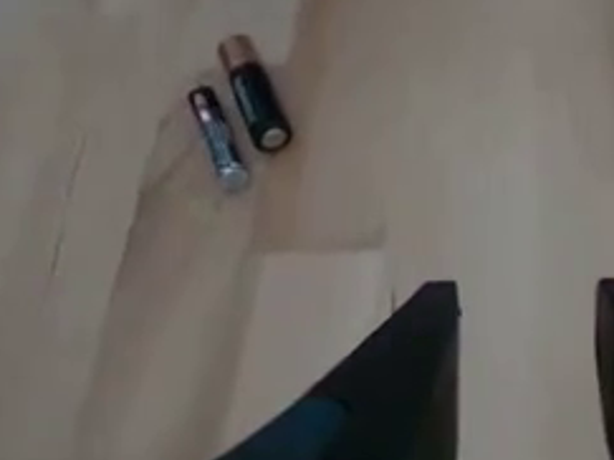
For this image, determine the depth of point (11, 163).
32.9 cm
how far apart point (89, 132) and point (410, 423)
27.5 cm
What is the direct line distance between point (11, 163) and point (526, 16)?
20.0 cm
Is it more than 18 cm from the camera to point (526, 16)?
yes
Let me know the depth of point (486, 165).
25.9 cm
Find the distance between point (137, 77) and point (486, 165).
14.7 cm
